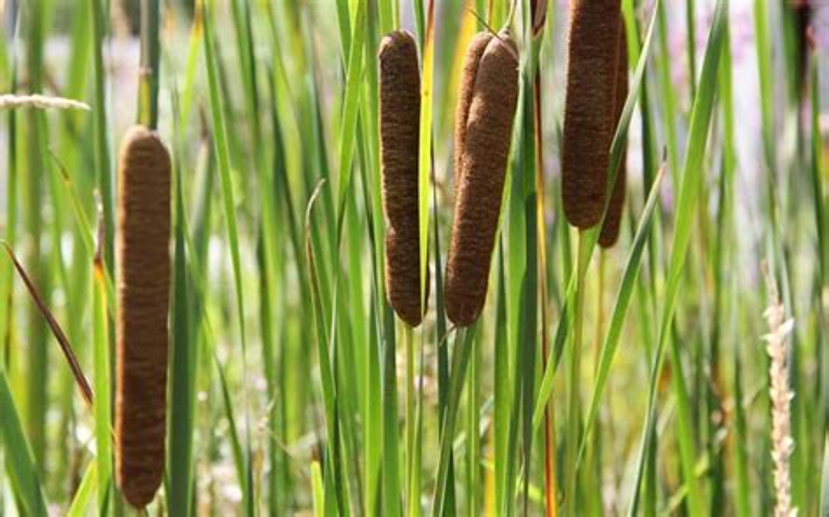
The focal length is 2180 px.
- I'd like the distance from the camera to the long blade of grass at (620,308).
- Roughly 1146 millimeters.
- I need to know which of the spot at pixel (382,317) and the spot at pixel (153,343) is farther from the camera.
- The spot at pixel (382,317).
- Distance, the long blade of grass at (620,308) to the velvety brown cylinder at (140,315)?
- Roughly 314 millimeters.
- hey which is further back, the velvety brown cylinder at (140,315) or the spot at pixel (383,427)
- The spot at pixel (383,427).
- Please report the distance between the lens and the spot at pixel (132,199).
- Roughly 913 millimeters.
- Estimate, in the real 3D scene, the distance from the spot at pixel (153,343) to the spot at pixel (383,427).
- Roughly 259 millimeters.
